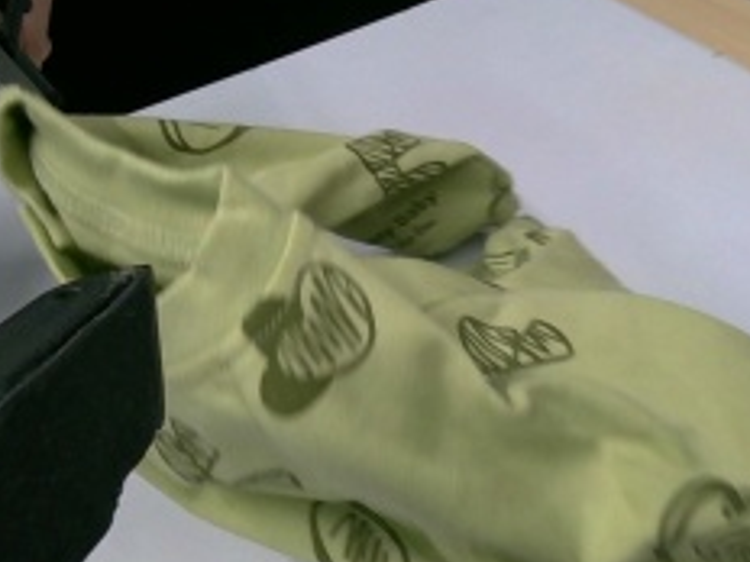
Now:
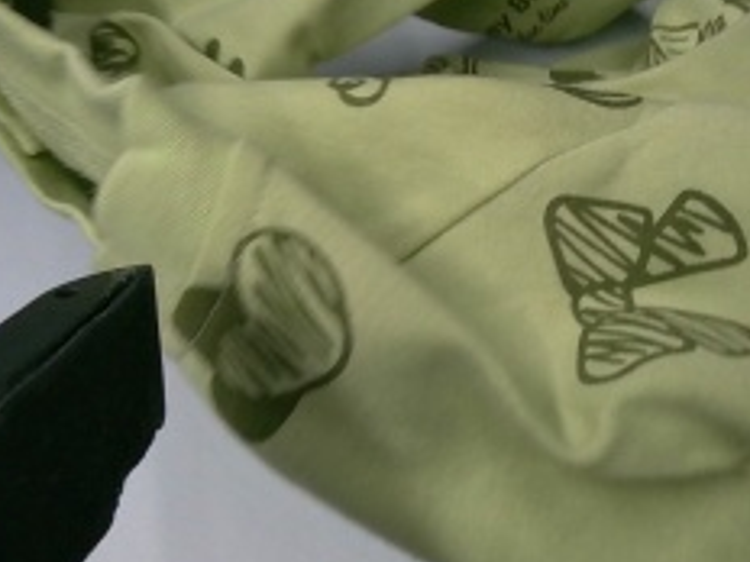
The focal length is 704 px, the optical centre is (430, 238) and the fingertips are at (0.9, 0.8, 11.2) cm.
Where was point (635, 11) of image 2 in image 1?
[481, 233]
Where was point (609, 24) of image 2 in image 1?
[461, 243]
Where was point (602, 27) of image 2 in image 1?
[456, 245]
